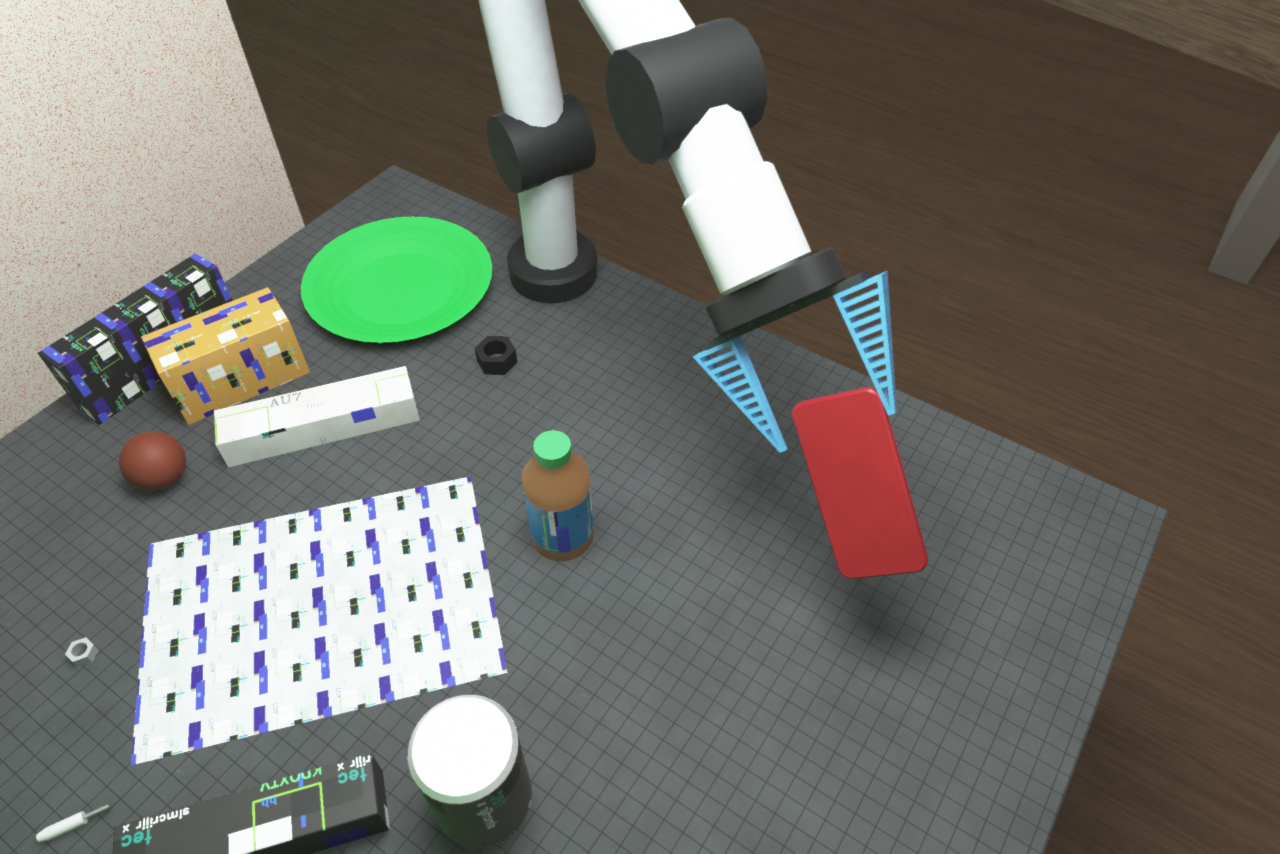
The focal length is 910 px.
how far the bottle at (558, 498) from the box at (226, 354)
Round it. About 0.39 meters apart.
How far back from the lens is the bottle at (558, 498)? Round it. The bottle at (558, 498) sits about 0.76 meters away.
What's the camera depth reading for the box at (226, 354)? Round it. Somewhere near 0.90 meters.
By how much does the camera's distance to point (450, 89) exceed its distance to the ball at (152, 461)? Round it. 1.72 meters behind.
